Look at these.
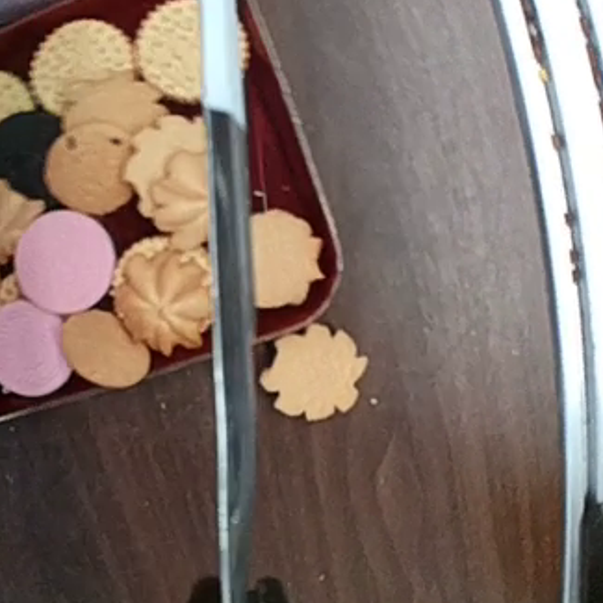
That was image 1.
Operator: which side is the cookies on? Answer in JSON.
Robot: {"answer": "left"}
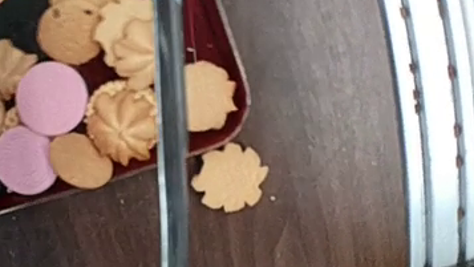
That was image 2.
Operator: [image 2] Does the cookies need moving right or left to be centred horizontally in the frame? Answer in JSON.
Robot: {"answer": "right"}
